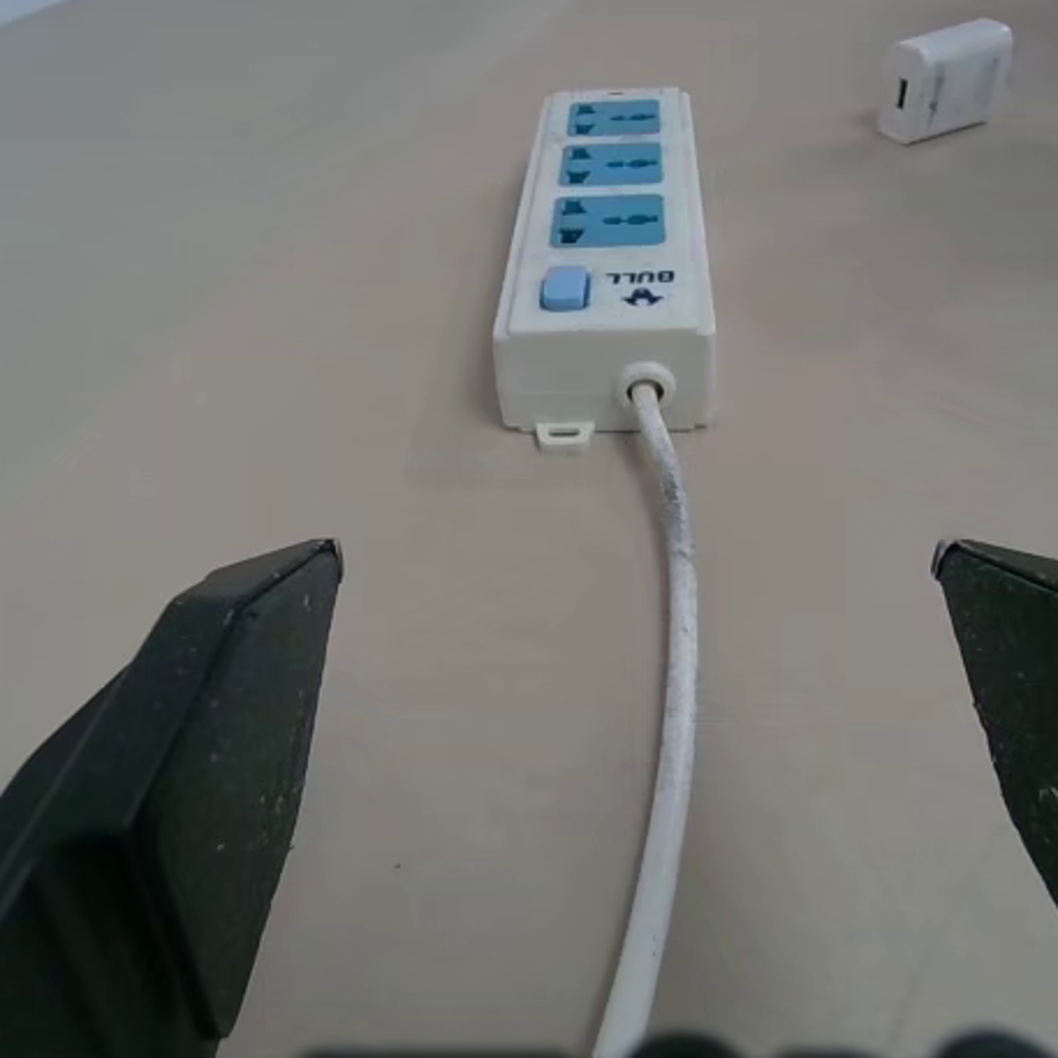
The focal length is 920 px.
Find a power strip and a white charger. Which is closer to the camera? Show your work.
Power strip: pixel (607, 295), depth ≈ 23.7 cm
White charger: pixel (943, 75), depth ≈ 35.3 cm
Compare the depths: 23.7 < 35.3
Closer to the camera: power strip
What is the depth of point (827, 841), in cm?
16.1
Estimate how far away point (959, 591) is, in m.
0.099
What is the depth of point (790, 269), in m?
0.313
